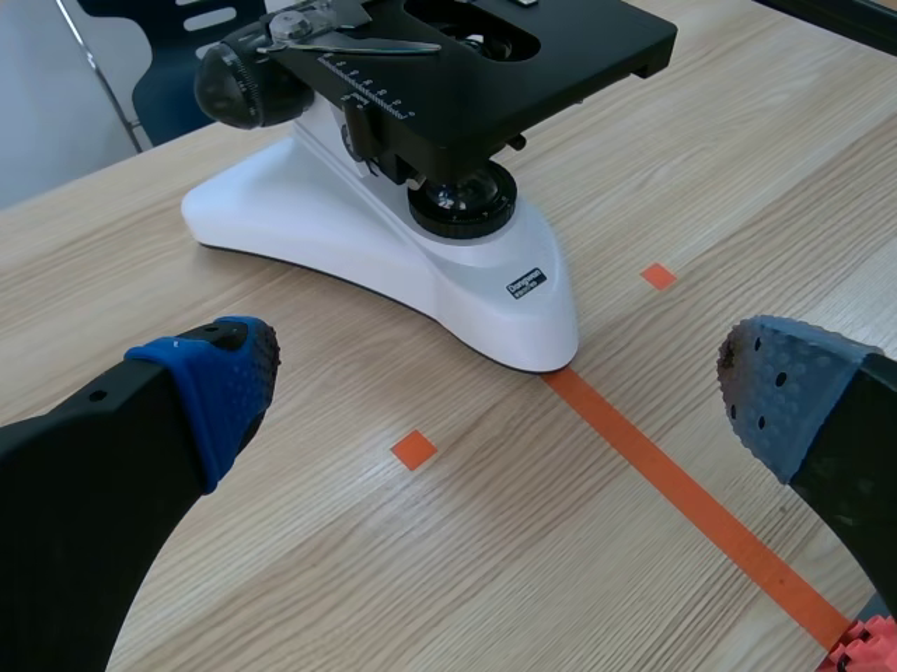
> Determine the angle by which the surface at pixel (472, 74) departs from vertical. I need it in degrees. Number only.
90
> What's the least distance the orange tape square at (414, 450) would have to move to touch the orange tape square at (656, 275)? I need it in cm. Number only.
19.6
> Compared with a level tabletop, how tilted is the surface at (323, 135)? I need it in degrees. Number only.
89
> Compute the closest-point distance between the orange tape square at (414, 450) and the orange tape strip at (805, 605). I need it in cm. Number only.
8.2
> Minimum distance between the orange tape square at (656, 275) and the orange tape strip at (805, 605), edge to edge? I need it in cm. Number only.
9.8
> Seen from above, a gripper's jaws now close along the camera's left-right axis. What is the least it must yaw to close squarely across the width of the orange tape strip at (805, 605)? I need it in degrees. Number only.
36
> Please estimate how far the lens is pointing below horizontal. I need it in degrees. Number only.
54
